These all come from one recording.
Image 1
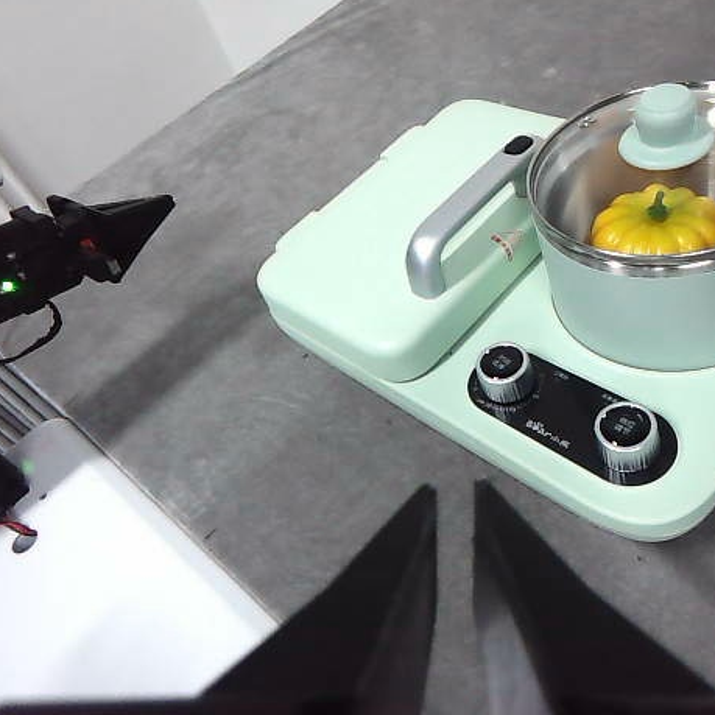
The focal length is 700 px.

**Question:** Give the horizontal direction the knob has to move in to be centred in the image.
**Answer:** Left.

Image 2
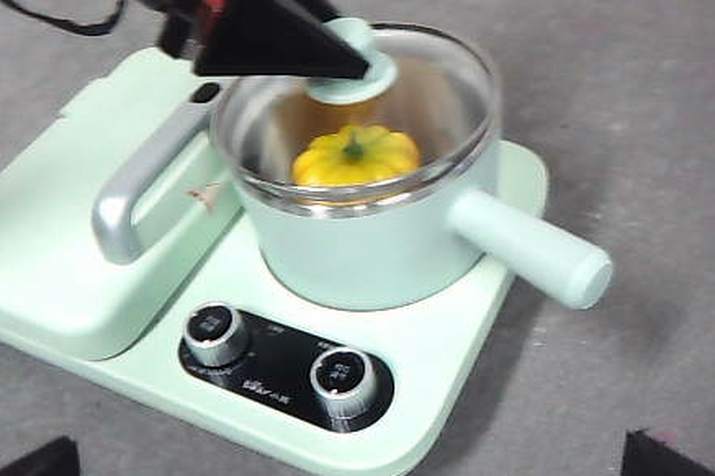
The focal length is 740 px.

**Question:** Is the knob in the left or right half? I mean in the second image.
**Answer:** Left.

